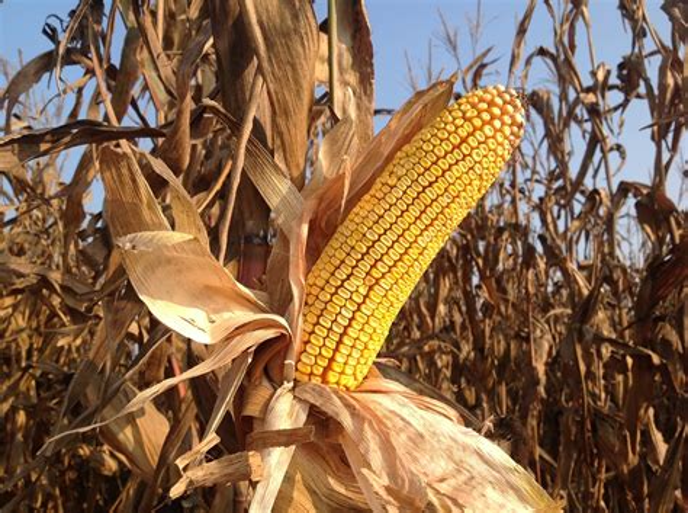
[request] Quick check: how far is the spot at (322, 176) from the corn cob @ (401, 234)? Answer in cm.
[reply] 5.3cm
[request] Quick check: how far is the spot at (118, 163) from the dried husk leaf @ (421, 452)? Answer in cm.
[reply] 21.0cm
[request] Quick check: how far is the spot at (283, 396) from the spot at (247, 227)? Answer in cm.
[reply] 11.5cm
